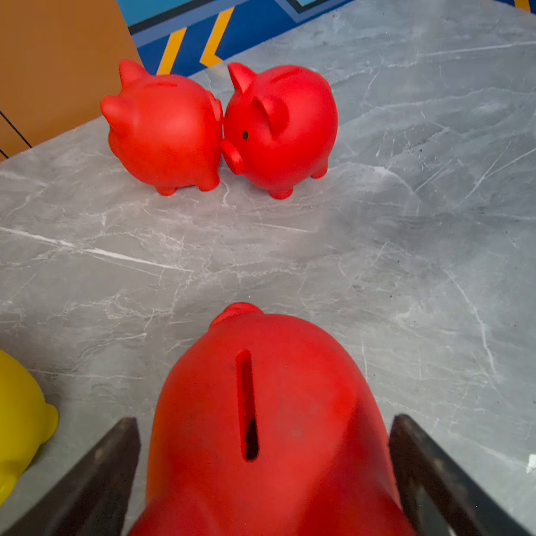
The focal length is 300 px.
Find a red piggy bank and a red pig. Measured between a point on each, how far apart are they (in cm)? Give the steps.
Red piggy bank: at (280, 125), depth ≈ 25.3 cm
Red pig: at (268, 456), depth ≈ 8.9 cm
Difference in the image plane ≈ 16.3 cm
Depth difference = 25.3 - 8.9 = 16.4 cm
Straight-line distance = sqrt(difference in the image plane^2 + depth difference^2) = sqrt(16.3^2 + 16.4^2) = 23.1 cm
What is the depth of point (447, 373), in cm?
22.8
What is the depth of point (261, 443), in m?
0.091
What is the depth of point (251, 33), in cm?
51.1
